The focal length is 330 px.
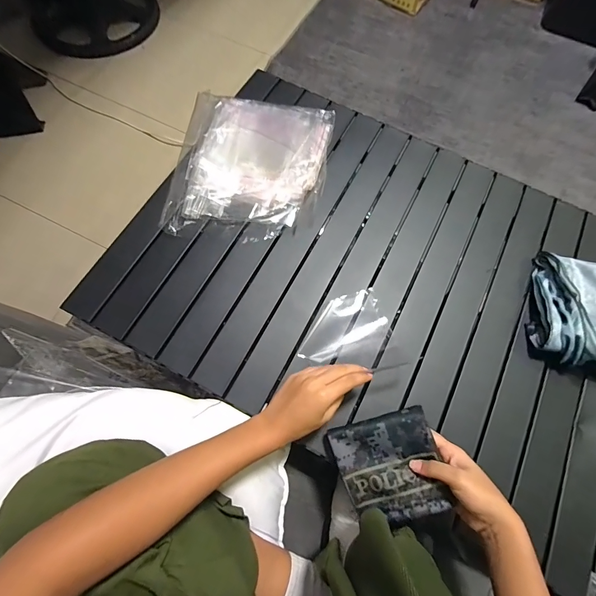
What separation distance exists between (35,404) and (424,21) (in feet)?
6.08

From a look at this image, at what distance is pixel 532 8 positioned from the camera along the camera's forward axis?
1493 millimetres

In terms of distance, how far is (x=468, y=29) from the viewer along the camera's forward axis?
1.37 m

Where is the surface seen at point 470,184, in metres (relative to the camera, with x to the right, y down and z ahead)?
(0.321, -0.212, 0.602)

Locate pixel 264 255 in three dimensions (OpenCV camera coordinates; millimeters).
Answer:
(-55, -70, 540)

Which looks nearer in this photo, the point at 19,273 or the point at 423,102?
the point at 19,273

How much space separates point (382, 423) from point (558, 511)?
273mm

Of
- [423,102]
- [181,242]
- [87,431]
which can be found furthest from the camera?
[423,102]

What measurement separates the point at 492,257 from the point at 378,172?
0.25m

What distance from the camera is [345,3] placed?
4.589 feet

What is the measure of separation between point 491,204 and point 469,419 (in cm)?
38.2

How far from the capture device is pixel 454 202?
23.19 inches

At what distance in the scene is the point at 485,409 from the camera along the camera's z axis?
1.543 ft

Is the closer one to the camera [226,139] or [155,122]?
[226,139]

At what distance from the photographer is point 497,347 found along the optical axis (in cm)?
50.1

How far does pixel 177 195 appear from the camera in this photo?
54.6cm

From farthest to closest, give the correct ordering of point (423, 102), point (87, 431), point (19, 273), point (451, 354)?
point (423, 102), point (19, 273), point (451, 354), point (87, 431)

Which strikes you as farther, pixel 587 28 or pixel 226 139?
pixel 587 28

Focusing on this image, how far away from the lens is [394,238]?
0.56 m

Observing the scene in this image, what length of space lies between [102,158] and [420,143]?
1.05m

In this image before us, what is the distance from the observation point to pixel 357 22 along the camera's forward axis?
1407 mm

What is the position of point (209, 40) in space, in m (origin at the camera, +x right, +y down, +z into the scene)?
(-0.366, -1.078, 1.377)

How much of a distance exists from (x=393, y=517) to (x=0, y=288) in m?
1.10
